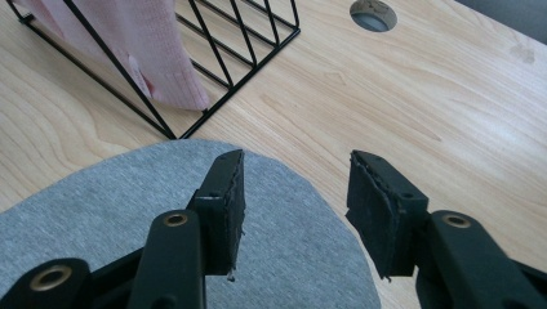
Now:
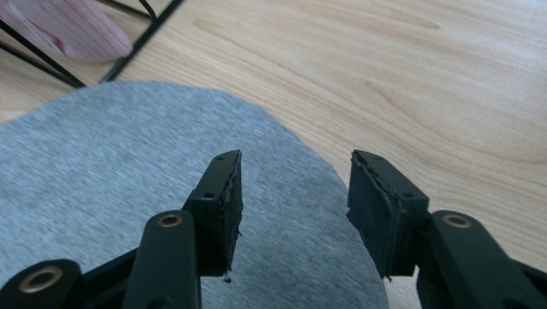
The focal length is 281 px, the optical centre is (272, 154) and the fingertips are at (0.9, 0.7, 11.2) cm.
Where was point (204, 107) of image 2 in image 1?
[266, 173]
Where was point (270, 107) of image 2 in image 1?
[313, 180]
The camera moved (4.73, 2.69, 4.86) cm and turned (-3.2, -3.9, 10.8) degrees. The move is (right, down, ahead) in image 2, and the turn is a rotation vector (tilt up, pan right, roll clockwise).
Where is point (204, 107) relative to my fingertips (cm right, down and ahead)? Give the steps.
Same point in image 1: (266, 173)
Lens distortion: small
With the camera's turn undone = (266, 173) rotated by (3.2, 3.9, -10.8) degrees = (287, 156)
Parallax in x = 287 - 204 = 83 px
Pixels from centre = 287 - 272 = 15 px
Depth = (focal length · move right - pixels from centre · move ahead) / parallax = (281 · 4.73 - 15 · 4.86) / 83 = (1329.13 - 72.9) / 83 = 1256.23 / 83 = 15.1 cm
Right of the camera = (x - centre x) · depth / focal length = (204 - 272) · 15.1 / 281 = -3.7 cm
Down from the camera = (y - centre y) · depth / focal length = (107 - 154) · 15.1 / 281 = -2.5 cm
Offset = (right, down, depth) - fingertips = (-3.7, -2.5, 15.1) - (0.9, 0.7, 11.2) = (-4.6, -3.2, 3.9) cm
Would closing now pinch that exact spot? no
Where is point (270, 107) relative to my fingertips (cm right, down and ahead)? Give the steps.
Same point in image 1: (313, 180)
Lens distortion: small
With the camera's turn undone = (313, 180) rotated by (3.2, 3.9, -10.8) degrees = (335, 155)
Parallax in x = 335 - 270 = 65 px
Pixels from centre = 335 - 272 = 63 px
Depth = (focal length · move right - pixels from centre · move ahead) / parallax = (281 · 4.73 - 63 · 4.86) / 65 = (1329.13 - 306.18) / 65 = 1022.95 / 65 = 15.7 cm
Right of the camera = (x - centre x) · depth / focal length = (270 - 272) · 15.7 / 281 = -0.1 cm
Down from the camera = (y - centre y) · depth / focal length = (107 - 154) · 15.7 / 281 = -2.6 cm
Offset = (right, down, depth) - fingertips = (-0.1, -2.6, 15.7) - (0.9, 0.7, 11.2) = (-1.0, -3.3, 4.5) cm
Would closing now pinch that exact spot? no
